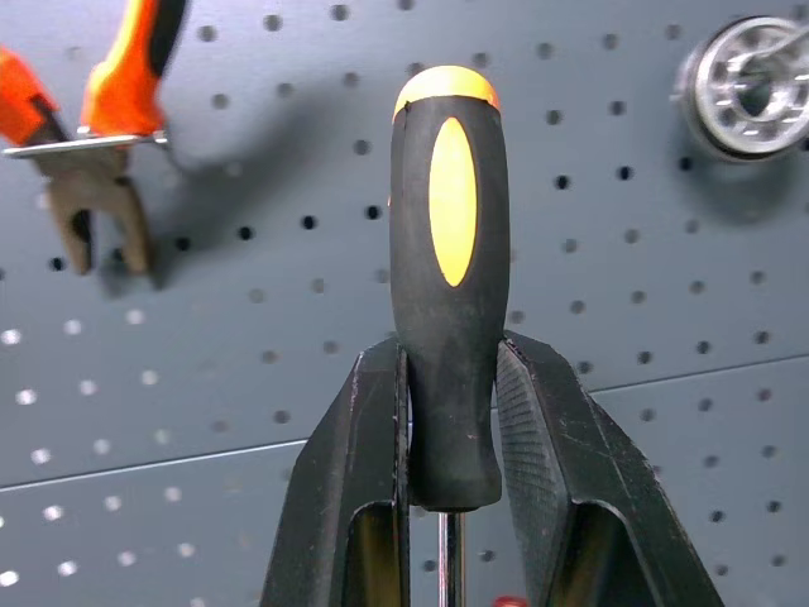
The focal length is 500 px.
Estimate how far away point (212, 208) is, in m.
0.204
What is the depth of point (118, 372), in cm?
21.3
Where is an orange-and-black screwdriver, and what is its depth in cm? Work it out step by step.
Pixel: (448, 254)
Endpoints: (398, 335), (502, 335)
Size in the image = 502 − 398 = 104 px
Actual size ≈ 1.9 cm
Distance from the camera = focal length × actual size / size in the image = 500 × 1.9 / 104 = 9.1 cm
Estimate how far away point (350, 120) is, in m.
0.203
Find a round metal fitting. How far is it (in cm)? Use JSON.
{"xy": [745, 84], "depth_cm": 20.1}
